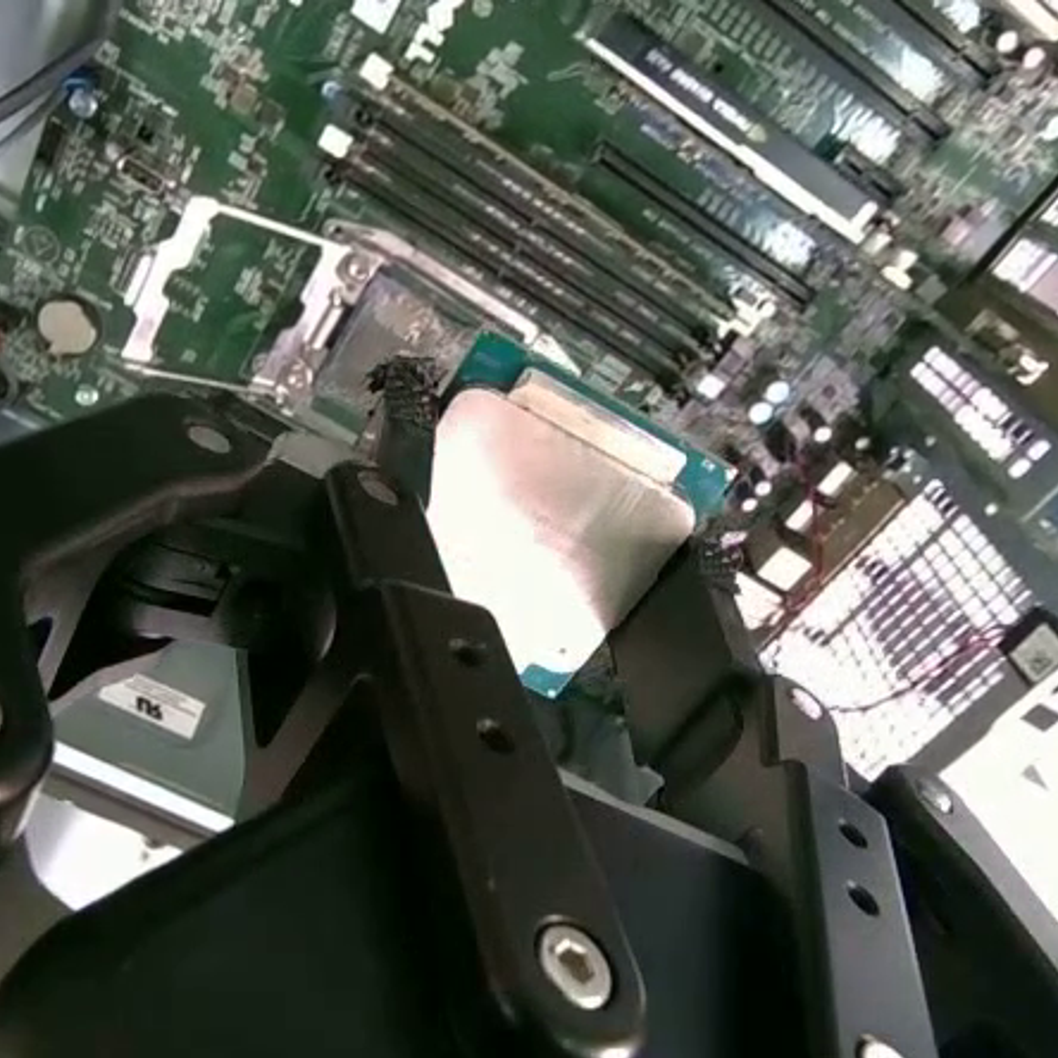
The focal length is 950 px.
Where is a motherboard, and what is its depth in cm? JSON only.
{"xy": [696, 208], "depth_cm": 31.0}
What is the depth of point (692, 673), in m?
0.134
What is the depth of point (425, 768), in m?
0.074
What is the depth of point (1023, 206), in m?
0.308
